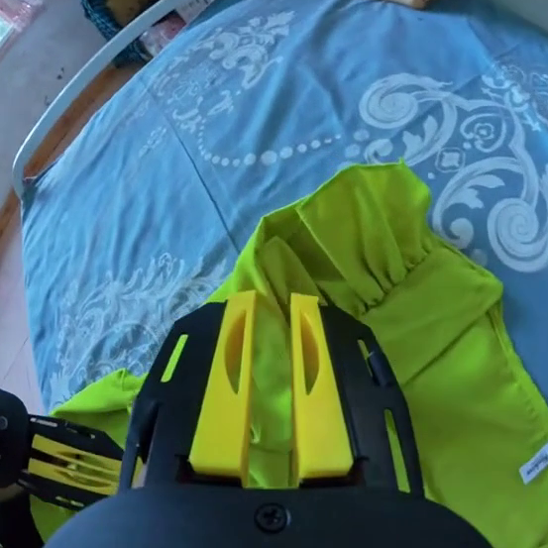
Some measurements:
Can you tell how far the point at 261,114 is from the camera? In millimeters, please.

It's 240 millimeters away.

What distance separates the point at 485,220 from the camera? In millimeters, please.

Depth: 152 millimeters.

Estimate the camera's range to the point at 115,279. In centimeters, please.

That's 25.3 centimeters.

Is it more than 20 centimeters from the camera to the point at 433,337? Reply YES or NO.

NO

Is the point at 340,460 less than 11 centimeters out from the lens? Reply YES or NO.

YES

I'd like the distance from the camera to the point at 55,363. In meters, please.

Looks like 0.263 meters.

